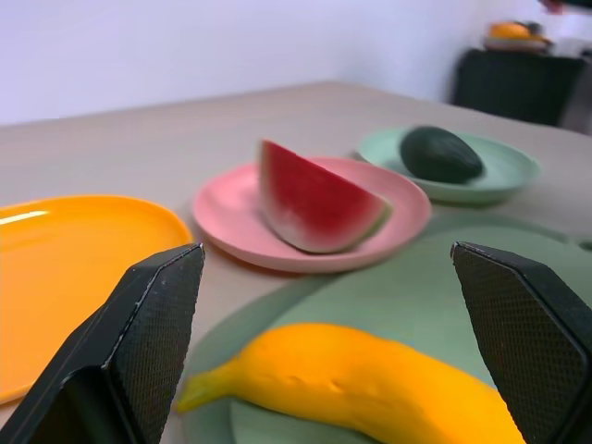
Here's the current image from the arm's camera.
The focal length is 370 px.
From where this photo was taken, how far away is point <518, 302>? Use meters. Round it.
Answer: 0.07m
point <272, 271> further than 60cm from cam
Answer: no
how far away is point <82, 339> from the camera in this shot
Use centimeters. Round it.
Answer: 6cm
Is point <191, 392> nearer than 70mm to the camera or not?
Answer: no
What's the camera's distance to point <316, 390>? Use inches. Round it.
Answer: 6in
